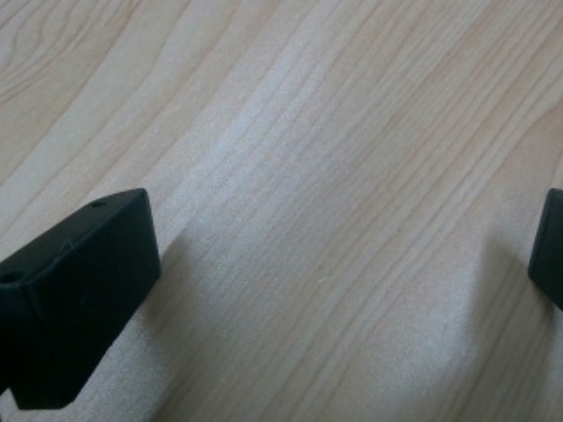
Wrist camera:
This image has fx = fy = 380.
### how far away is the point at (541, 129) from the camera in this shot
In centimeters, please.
10.5 cm.

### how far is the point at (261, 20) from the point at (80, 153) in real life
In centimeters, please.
7.1 cm.

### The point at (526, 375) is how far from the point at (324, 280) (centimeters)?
5.2 cm.

